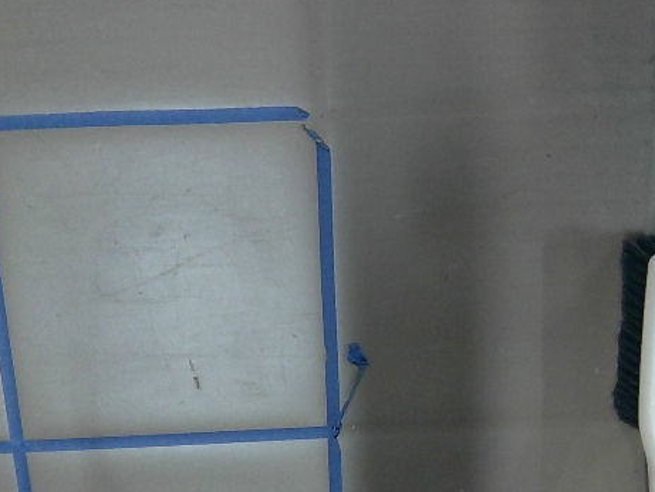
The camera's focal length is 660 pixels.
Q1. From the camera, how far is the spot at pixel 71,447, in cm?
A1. 50.1 centimetres

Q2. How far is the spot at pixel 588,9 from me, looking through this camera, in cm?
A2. 45.4 centimetres

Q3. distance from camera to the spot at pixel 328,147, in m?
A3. 0.468 metres

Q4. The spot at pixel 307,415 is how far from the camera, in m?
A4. 0.497 metres

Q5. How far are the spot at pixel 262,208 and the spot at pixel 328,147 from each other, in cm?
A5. 6.4 centimetres

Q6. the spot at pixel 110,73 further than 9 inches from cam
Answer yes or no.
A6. yes

